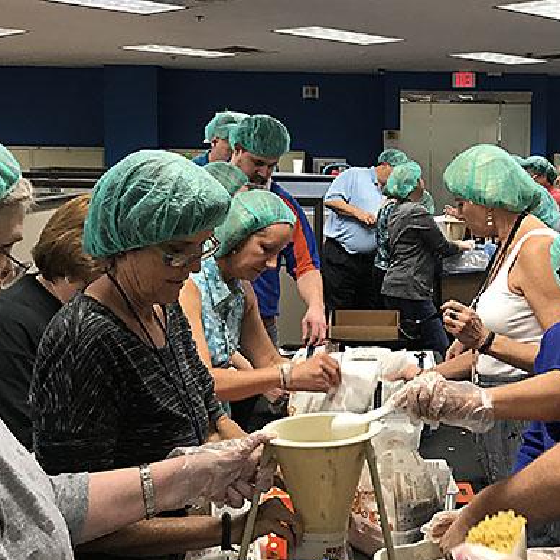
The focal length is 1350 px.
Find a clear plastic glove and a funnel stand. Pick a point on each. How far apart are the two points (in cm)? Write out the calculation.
Clear plastic glove: at (225, 469), depth ≈ 235.6 cm
Funnel stand: at (381, 510), depth ≈ 222.8 cm
Gap in the image plane ≈ 28.1 cm
Depth gap = 235.6 − 222.8 = 12.8 cm
Distance = √(gap in the image plane² + depth gap²) = √(28.1² + 12.8²) = 30.9 cm
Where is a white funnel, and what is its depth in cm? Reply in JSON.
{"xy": [321, 479], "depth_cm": 219.1}
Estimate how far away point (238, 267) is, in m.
3.556
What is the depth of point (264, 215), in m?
3.546
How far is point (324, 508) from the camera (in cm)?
221.5
